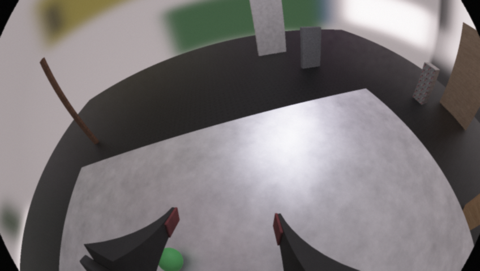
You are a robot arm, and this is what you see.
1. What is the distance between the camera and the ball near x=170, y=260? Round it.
I'd say 17 centimetres.
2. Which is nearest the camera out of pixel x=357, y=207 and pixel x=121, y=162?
It looks like pixel x=357, y=207 is nearer.
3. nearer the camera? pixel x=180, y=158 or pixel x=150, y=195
The nearer one is pixel x=150, y=195.
